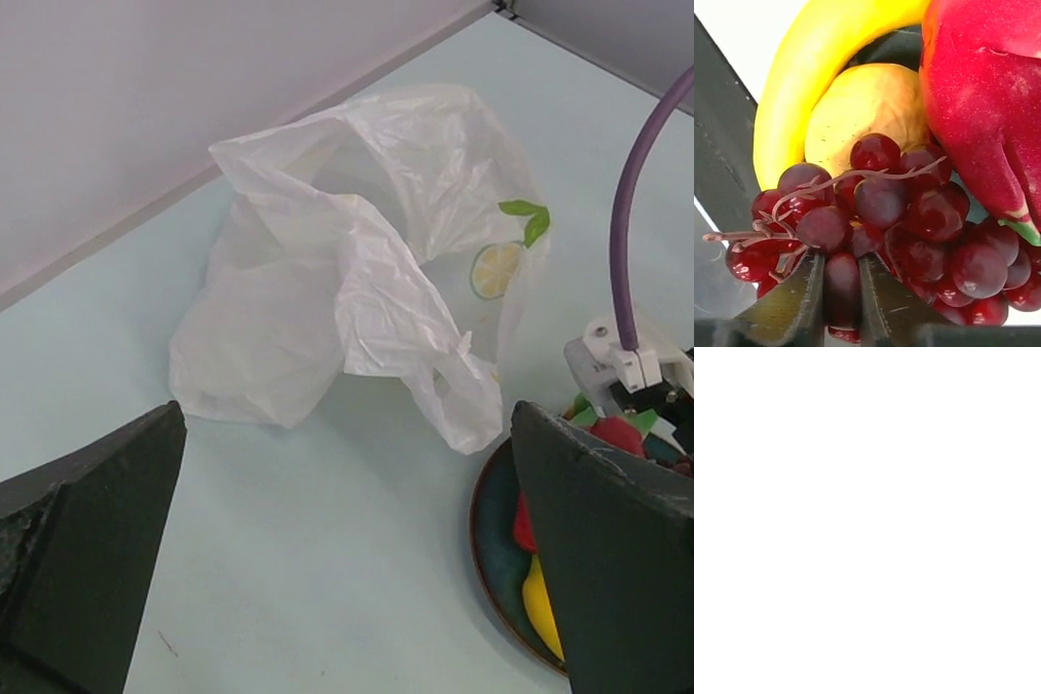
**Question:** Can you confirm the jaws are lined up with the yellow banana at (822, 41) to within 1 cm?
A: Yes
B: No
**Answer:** B

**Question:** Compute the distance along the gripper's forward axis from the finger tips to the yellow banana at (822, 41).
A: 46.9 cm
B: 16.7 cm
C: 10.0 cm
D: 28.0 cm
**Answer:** C

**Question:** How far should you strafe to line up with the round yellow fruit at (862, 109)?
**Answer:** 0.8 cm right

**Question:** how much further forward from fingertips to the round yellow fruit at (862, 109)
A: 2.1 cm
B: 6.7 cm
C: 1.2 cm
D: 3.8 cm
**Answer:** B

